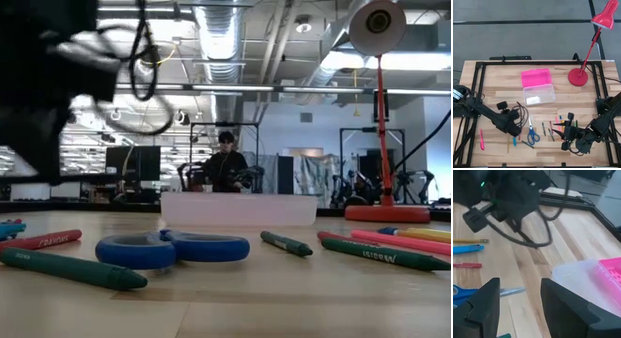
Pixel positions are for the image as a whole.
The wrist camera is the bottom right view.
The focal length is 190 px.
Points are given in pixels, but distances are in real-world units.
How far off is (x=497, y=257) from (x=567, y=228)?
29.4 cm

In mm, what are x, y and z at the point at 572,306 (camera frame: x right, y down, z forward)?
(13, 20, 74)

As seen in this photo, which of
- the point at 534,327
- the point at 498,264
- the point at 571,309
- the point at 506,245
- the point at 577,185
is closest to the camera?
the point at 571,309

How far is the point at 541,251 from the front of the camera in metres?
0.490

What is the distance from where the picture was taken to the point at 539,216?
2.030ft

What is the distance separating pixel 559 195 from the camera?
2.546 feet

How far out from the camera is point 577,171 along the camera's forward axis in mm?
4075

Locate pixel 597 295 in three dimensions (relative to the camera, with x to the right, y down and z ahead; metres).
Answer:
(0.129, 0.091, 0.437)

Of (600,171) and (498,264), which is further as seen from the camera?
(600,171)

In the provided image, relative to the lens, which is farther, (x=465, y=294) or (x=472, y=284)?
(x=472, y=284)

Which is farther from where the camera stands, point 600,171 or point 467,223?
point 600,171

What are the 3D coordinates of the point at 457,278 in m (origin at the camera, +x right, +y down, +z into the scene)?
(-0.149, 0.047, 0.332)

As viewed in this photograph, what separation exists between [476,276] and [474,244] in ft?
0.286

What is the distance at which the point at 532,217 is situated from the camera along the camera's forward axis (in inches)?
23.73

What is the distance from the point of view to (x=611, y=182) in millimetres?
4479

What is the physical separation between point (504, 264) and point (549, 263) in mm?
116

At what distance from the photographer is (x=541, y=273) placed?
429 millimetres

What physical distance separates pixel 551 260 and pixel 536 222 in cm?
16.2

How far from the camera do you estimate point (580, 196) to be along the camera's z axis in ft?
2.758

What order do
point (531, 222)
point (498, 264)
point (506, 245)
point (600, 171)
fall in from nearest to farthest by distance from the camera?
point (498, 264), point (506, 245), point (531, 222), point (600, 171)

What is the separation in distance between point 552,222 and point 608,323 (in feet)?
1.881

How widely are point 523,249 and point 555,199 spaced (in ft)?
1.125

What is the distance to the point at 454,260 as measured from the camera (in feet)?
1.181
